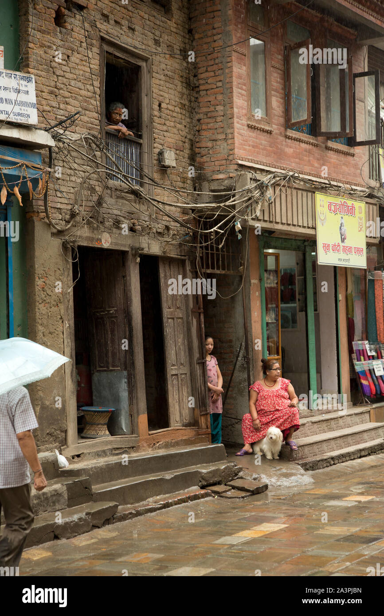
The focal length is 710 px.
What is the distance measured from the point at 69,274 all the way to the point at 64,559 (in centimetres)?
354

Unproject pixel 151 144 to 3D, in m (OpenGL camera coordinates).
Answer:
(-0.58, 2.37, -10.26)

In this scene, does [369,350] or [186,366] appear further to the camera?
[369,350]

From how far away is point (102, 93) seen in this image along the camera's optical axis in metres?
9.38

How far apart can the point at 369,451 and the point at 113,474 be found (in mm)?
6219

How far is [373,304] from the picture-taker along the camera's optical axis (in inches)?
598

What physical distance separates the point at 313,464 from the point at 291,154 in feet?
17.4

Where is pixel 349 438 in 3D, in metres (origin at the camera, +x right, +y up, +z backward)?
(2.90, -2.42, -13.05)

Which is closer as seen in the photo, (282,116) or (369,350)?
(282,116)

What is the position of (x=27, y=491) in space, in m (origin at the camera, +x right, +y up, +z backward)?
(-1.22, -1.36, -5.26)

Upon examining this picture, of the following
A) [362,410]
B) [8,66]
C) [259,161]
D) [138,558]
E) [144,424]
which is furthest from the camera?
[362,410]

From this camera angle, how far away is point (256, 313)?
1193 centimetres

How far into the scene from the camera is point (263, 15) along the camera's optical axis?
11828 mm

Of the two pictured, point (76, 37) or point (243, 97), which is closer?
point (76, 37)

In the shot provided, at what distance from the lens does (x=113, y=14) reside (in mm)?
9617

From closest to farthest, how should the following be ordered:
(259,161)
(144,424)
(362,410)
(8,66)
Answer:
1. (8,66)
2. (144,424)
3. (259,161)
4. (362,410)

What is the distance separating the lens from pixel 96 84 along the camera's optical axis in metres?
9.23

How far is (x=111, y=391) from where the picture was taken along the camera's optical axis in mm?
9688

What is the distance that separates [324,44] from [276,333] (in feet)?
18.3

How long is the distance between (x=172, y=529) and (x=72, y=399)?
2021mm

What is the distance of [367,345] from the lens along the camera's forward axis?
584 inches

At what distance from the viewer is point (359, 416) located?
1412 cm

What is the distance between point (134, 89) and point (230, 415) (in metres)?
5.51
